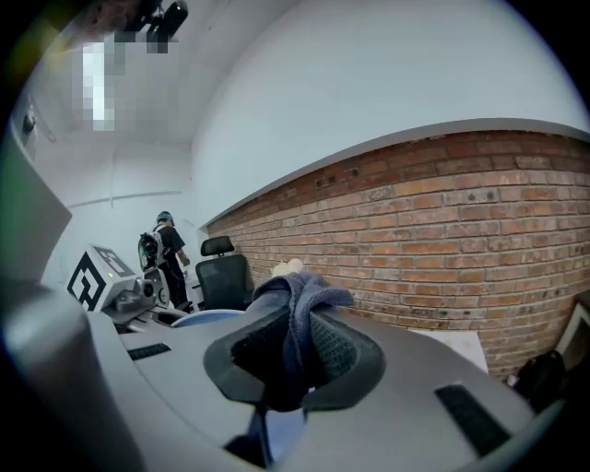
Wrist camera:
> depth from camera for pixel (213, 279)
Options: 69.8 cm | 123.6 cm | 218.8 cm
123.6 cm
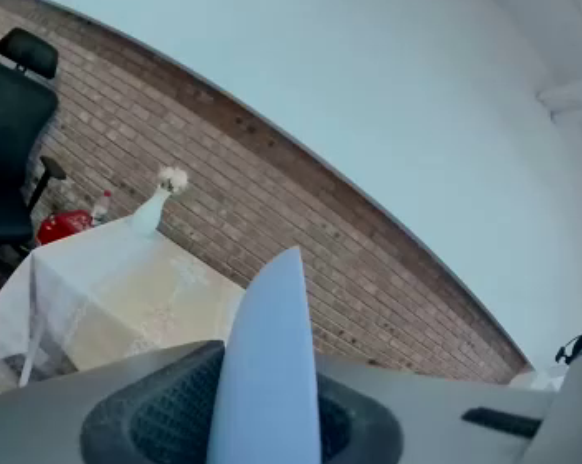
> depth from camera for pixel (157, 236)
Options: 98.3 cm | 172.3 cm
98.3 cm
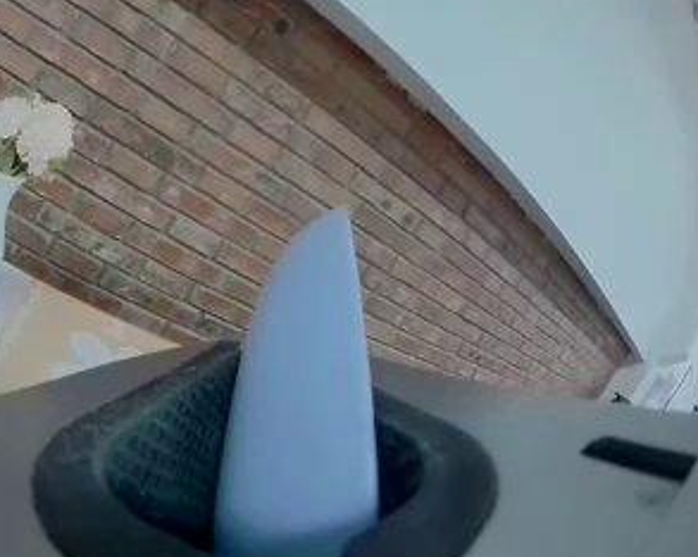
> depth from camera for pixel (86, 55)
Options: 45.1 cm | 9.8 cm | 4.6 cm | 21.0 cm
45.1 cm
